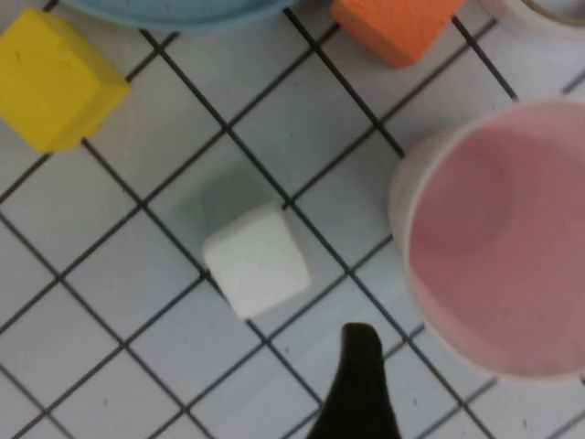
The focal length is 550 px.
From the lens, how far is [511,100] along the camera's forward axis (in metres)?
0.234

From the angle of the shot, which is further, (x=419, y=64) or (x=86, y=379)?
(x=86, y=379)

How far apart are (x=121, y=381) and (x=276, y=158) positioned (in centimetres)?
12.5

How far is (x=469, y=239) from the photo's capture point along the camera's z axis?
23.9 cm

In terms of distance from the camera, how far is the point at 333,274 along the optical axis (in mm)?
244

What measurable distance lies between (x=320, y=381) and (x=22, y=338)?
13.8cm

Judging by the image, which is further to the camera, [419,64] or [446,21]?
[419,64]

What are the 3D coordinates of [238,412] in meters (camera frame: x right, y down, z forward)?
(-0.026, 0.086, 0.255)

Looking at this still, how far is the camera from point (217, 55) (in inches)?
9.11

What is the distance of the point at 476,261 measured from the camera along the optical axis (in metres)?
0.236

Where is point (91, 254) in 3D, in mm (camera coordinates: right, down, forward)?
(-89, 13, 246)

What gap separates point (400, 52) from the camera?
0.199 m

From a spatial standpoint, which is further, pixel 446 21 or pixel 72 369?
pixel 72 369

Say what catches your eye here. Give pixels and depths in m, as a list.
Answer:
- yellow block (59, 78): 0.198 m

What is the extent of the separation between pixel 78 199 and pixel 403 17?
153 mm

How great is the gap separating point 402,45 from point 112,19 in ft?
0.370

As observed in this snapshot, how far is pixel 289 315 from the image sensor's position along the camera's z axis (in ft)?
0.810

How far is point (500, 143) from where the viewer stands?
0.228m
